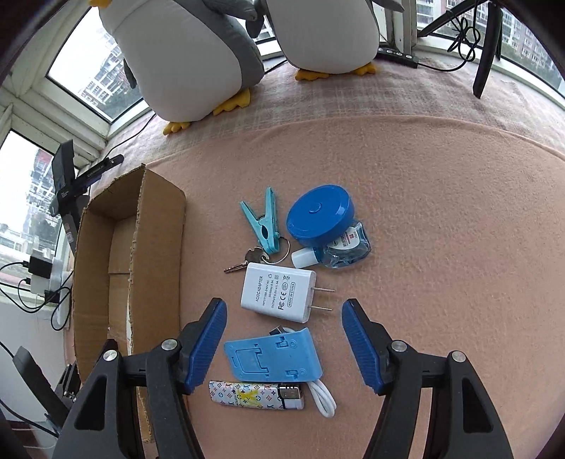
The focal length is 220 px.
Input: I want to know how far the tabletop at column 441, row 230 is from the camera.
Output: Approximately 0.134 metres.
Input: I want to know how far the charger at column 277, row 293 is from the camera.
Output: Approximately 0.140 metres.
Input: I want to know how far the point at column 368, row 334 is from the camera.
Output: Approximately 0.080 metres.
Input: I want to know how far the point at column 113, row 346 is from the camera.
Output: Approximately 0.191 metres.
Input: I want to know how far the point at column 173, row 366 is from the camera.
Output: Approximately 0.063 metres.
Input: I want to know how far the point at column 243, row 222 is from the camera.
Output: Approximately 0.187 metres.
